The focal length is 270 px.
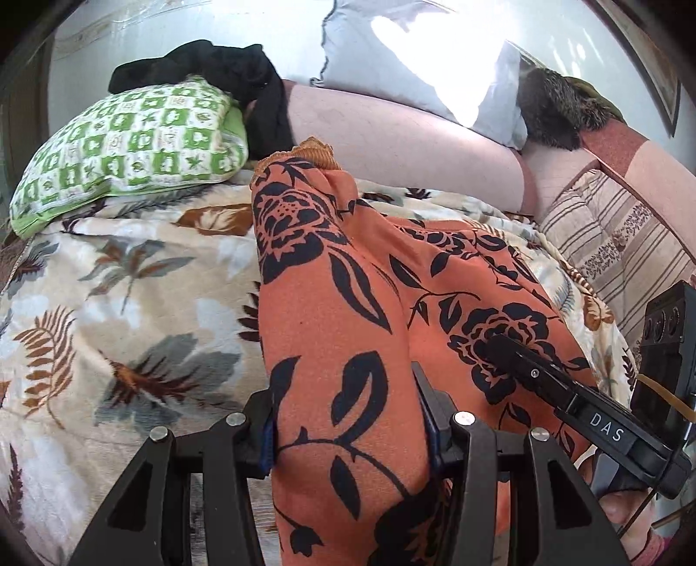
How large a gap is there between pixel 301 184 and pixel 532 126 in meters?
0.924

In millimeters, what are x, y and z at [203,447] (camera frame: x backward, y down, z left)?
(-66, 47, 45)

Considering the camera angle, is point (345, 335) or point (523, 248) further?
point (523, 248)

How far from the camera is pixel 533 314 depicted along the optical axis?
0.476ft

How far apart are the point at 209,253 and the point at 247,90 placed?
382 millimetres

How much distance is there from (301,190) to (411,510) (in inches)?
6.22

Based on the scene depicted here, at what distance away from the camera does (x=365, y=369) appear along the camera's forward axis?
85mm

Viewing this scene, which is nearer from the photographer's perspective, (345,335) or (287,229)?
(345,335)

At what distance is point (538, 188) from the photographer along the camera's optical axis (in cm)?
62.7

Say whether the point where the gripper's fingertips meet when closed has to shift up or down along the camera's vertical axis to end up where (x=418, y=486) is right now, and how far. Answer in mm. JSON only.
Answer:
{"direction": "down", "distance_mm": 23}

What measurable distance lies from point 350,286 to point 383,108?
1.857 feet

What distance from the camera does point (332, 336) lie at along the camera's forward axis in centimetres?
8.9

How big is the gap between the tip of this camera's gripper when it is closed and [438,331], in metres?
0.071

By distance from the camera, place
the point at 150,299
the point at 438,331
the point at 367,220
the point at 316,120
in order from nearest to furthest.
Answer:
the point at 438,331 < the point at 367,220 < the point at 150,299 < the point at 316,120

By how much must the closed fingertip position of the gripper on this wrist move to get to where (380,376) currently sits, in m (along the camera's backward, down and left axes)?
(0.045, -0.009, -0.011)

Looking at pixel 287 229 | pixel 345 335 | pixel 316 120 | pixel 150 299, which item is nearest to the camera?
pixel 345 335

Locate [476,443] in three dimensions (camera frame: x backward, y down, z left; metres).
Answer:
(-0.064, 0.043, -0.039)

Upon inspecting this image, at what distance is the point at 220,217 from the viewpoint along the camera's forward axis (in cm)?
34.3

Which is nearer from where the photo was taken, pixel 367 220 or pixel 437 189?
pixel 367 220

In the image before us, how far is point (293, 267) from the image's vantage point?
10.7cm

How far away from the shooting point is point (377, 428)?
74 millimetres

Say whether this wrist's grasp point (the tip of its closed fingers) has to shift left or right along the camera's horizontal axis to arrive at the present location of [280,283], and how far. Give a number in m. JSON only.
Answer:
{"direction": "left", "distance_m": 0.027}

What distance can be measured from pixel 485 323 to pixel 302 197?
138mm

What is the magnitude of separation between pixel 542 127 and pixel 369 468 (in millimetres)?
1012

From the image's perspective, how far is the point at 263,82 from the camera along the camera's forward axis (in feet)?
1.285

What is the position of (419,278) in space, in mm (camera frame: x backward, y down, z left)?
(-195, -15, -54)

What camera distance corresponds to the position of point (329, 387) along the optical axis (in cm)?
8.1
